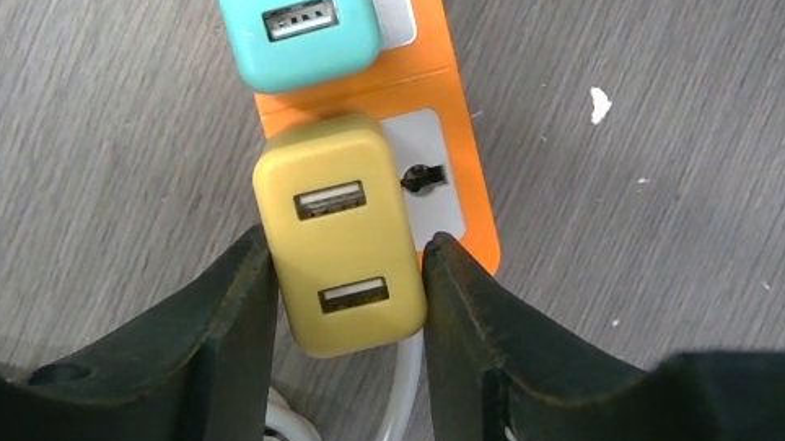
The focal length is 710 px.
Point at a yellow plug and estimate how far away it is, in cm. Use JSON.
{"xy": [339, 233], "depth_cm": 12.9}
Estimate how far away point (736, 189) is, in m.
0.22
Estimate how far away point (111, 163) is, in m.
0.19
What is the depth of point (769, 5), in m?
0.21
